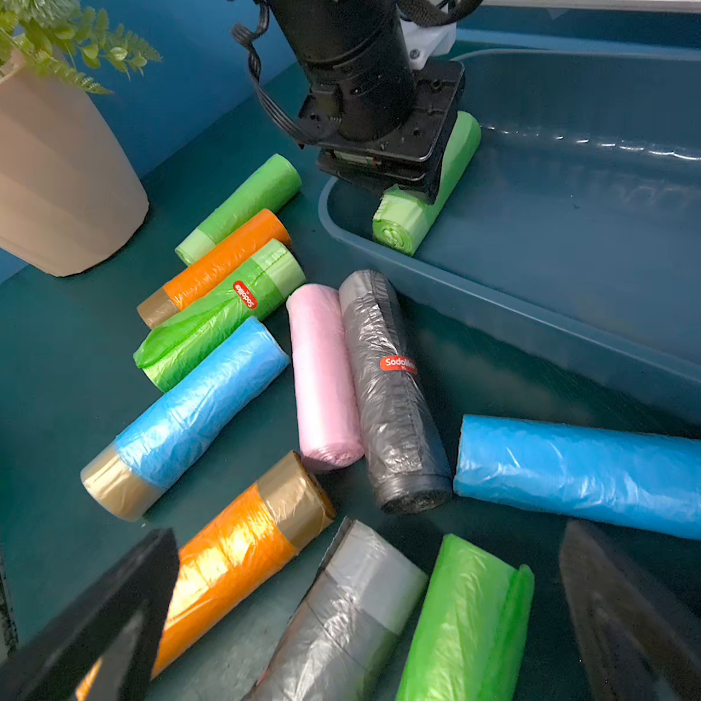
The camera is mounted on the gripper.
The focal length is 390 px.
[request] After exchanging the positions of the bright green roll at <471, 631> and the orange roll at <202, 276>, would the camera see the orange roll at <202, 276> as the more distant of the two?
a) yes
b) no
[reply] b)
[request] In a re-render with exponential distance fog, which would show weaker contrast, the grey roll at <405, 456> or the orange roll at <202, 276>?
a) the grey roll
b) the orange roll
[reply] b)
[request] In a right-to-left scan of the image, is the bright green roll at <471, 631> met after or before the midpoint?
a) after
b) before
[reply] b)
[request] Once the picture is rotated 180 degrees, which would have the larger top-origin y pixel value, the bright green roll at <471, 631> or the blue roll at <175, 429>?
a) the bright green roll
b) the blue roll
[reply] b)
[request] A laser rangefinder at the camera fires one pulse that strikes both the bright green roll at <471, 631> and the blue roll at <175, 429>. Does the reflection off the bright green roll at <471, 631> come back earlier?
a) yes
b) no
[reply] a)
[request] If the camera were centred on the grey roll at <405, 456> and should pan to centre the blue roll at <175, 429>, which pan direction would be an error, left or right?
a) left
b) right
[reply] b)
